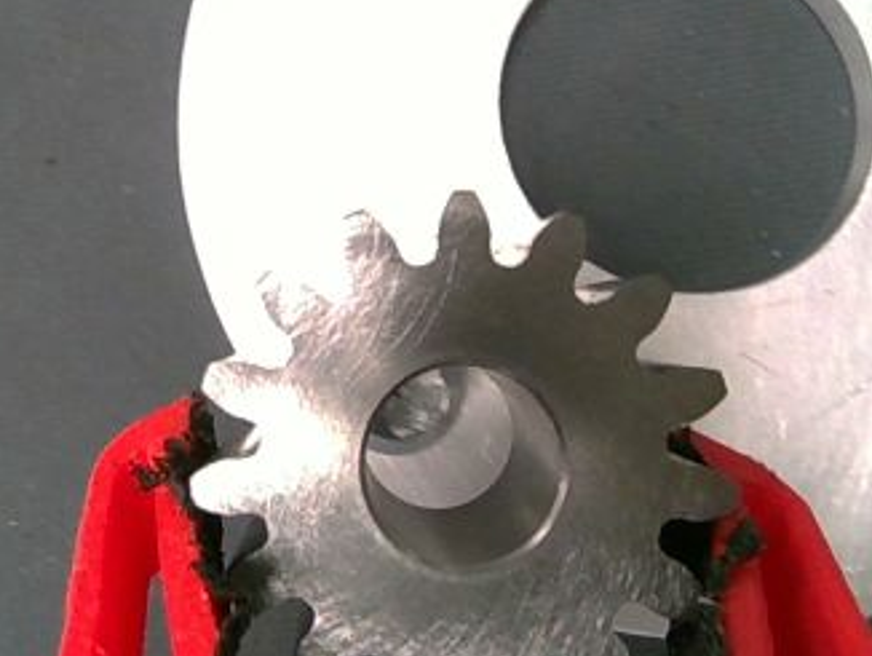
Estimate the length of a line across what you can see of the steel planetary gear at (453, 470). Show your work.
True size ≈ 3.2 cm
Edge pixels: (266, 583), (635, 361)
Size in the image = √((635 − 266)² + (583 − 361)²) = 431 px
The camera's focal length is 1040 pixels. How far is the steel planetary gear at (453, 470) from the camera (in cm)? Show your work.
Distance from the camera = focal length × true size ÷ size in the image = 1040 × 3.2 ÷ 431 = 7.7 cm
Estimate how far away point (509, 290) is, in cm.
7.8
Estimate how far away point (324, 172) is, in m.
0.14
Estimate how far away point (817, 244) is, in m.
0.14
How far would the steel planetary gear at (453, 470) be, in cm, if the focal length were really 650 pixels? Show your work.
Distance from the camera = focal length × true size ÷ size in the image = 650 × 3.2 ÷ 431 = 4.8 cm
